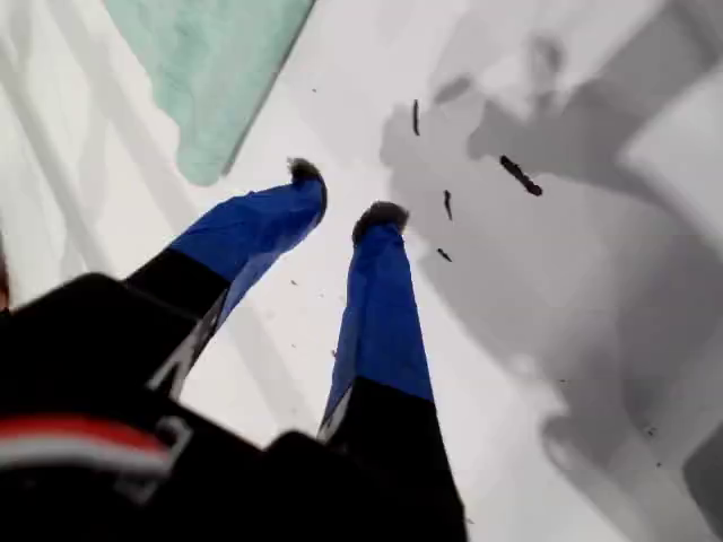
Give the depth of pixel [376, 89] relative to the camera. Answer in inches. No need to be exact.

The depth is 8in.

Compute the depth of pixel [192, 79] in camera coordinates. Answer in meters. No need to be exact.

Depth: 0.26m.

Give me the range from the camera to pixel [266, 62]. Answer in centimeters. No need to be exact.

Pixel [266, 62] sits about 23cm away.

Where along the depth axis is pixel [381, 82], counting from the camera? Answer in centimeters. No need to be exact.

It's about 19cm away.

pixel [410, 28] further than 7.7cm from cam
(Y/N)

Y

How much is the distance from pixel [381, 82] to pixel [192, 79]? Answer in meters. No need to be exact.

Best guess: 0.11m.

